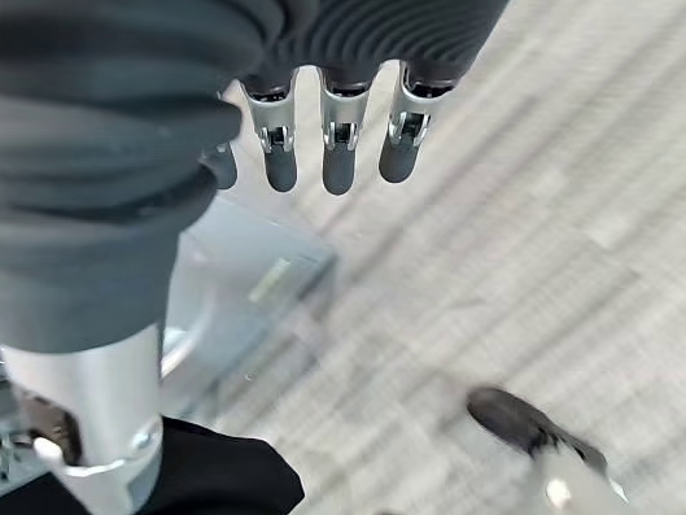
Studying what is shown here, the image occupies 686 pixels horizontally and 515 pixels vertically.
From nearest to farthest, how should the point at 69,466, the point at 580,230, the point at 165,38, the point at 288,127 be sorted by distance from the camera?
the point at 165,38, the point at 69,466, the point at 288,127, the point at 580,230

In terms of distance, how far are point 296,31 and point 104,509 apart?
4.27 inches

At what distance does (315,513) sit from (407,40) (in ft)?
2.580

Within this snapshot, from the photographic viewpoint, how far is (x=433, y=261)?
0.690 metres

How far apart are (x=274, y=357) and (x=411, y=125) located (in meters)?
0.689

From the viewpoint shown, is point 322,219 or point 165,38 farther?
point 322,219

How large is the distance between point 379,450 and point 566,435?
0.890 ft

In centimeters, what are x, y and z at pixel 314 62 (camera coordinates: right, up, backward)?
(-0.6, 4.2, -9.3)

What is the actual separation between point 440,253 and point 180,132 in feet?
2.139

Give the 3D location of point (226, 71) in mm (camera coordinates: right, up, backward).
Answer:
(-19, 29, -66)

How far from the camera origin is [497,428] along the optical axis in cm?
59.8

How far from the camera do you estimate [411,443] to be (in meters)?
0.656

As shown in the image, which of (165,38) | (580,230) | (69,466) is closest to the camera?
(165,38)

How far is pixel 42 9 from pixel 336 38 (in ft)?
0.179

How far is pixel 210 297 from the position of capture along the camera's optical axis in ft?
1.865

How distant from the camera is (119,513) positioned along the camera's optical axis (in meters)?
0.088

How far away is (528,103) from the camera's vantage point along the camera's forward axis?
680mm

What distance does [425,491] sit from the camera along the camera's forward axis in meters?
0.638

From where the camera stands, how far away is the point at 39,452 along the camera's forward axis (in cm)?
7.4

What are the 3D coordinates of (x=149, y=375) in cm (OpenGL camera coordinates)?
(-3.9, -2.4, -7.9)

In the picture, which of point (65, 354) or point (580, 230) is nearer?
point (65, 354)

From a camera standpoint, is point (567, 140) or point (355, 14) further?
point (567, 140)

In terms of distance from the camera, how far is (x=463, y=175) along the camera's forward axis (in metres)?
0.696
